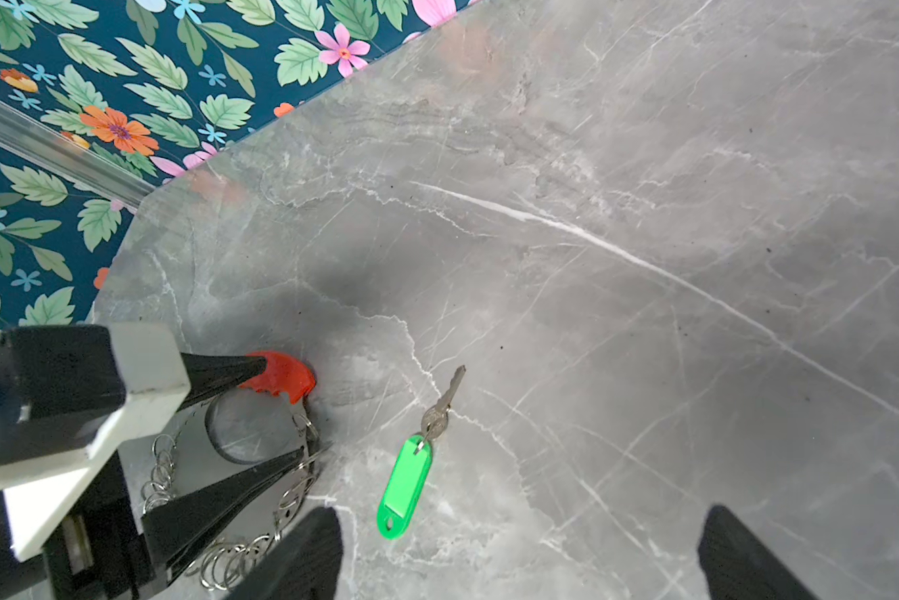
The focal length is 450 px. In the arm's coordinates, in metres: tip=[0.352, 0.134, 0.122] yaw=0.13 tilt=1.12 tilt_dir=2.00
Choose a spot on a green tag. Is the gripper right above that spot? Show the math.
Green tag: at (410, 473)
Spot straight below the gripper: (660, 547)
Gap right in the image ≈ -0.124 m
Gap up in the image ≈ 0.035 m
Image right, in the arm's axes = (cos(yaw), sin(yaw)) = (cos(0.13), sin(0.13)) = (0.992, 0.130)
Image up, in the arm's axes = (-sin(yaw), cos(yaw)) = (-0.130, 0.992)
Move = gap right × image right + gap up × image up = -0.124 × (0.992, 0.130) + 0.035 × (-0.130, 0.992) = (-0.128, 0.019) m
Target = tip + move = (0.352, 0.134) + (-0.128, 0.019) = (0.224, 0.153) m
Distance to move = √((-0.128)² + 0.019²) = 0.129 m
Lined up (within 0.02 m)? 0.129 ≥ 0.02, so no
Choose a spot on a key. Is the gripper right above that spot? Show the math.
Key: at (437, 416)
Spot straight below the gripper: (660, 547)
Gap right in the image ≈ -0.109 m
Gap up in the image ≈ 0.062 m
Image right, in the arm's axes = (cos(yaw), sin(yaw)) = (cos(0.13), sin(0.13)) = (0.992, 0.130)
Image up, in the arm's axes = (-sin(yaw), cos(yaw)) = (-0.130, 0.992)
Move = gap right × image right + gap up × image up = -0.109 × (0.992, 0.130) + 0.062 × (-0.130, 0.992) = (-0.116, 0.047) m
Target = tip + move = (0.352, 0.134) + (-0.116, 0.047) = (0.236, 0.181) m
Distance to move = √((-0.116)² + 0.047²) = 0.125 m
Lined up (within 0.02 m)? 0.125 ≥ 0.02, so no
